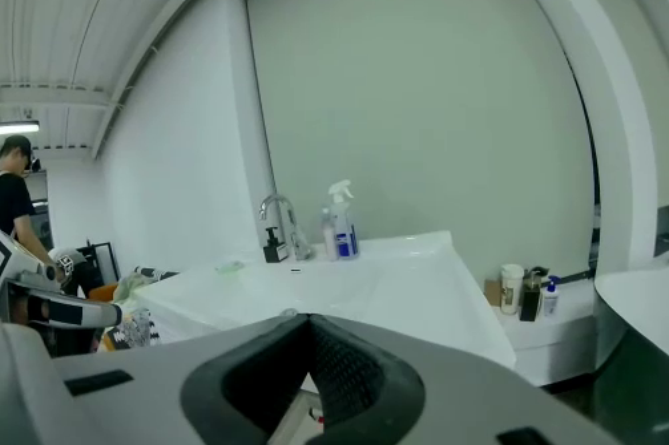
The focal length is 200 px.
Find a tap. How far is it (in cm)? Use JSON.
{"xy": [303, 250], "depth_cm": 71.6}
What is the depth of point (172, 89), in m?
1.144
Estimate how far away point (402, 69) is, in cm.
69.7
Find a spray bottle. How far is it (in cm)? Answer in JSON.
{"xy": [345, 231], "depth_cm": 60.9}
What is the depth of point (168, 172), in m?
1.230
